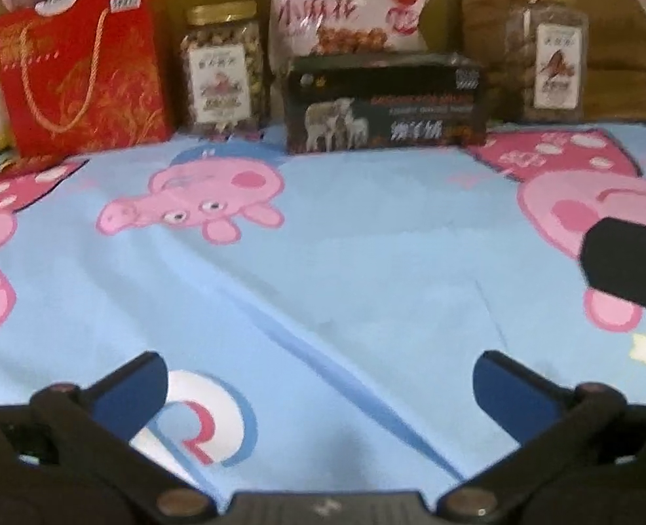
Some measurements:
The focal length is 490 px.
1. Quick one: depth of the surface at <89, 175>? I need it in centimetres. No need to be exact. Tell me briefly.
Looking through the camera, the surface at <89, 175> is about 45 cm away.
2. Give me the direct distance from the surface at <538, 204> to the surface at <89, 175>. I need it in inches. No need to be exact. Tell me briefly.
The surface at <538, 204> and the surface at <89, 175> are 17 in apart.
